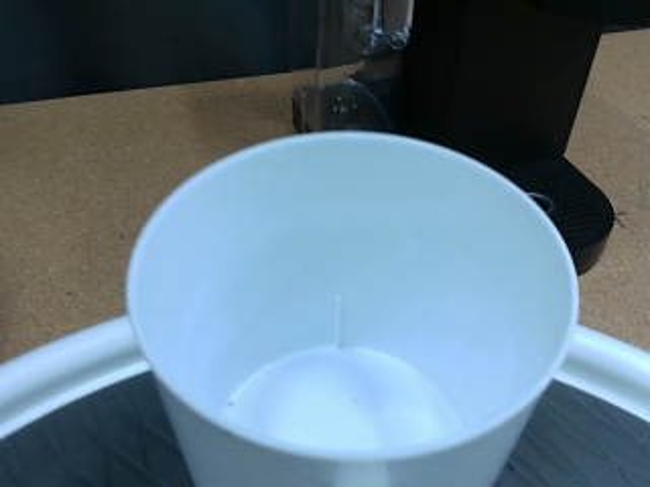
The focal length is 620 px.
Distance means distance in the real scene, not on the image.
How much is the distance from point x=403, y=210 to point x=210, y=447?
68mm.
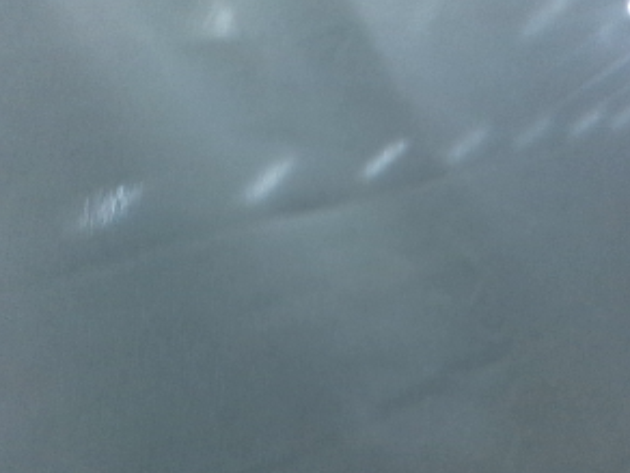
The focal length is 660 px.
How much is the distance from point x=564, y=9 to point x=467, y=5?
59mm.
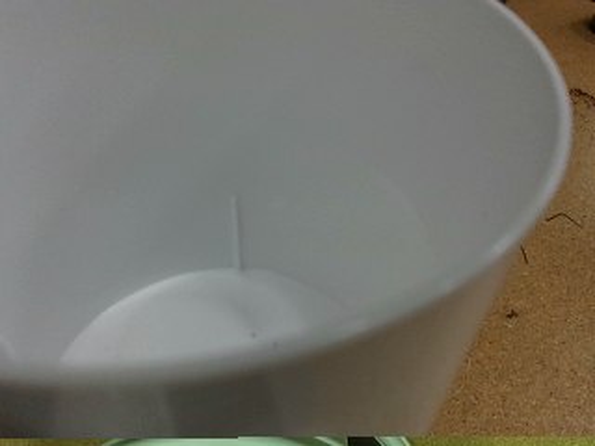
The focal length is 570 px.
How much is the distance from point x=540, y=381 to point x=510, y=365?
16mm.
